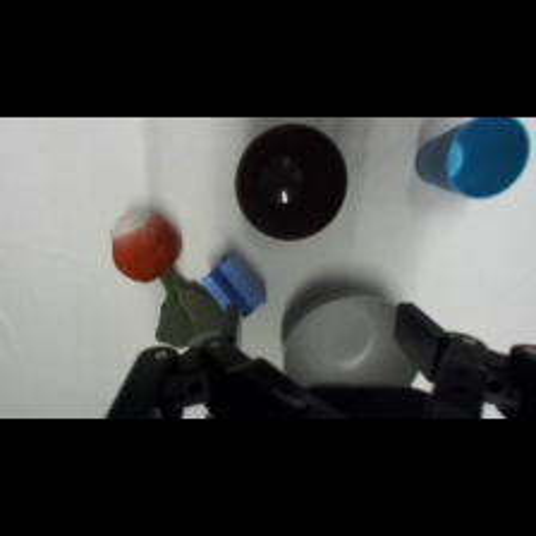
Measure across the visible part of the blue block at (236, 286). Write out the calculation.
True span ≈ 7.2 cm
Opposite edges: (215, 265), (257, 307)
Span in pixels = sqrt((257 - 215)^2 + (307 - 265)^2) = 59 px
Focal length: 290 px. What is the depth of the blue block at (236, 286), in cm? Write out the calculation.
Distance from the camera = focal length * true span / span in pixels = 290 * 7.2 / 59 = 35.4 cm
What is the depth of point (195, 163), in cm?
35.8
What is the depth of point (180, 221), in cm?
37.8
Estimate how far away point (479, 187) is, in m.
0.308
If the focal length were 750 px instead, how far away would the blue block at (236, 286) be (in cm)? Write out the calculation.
Distance from the camera = focal length * true span / span in pixels = 750 * 7.2 / 59 = 91.5 cm
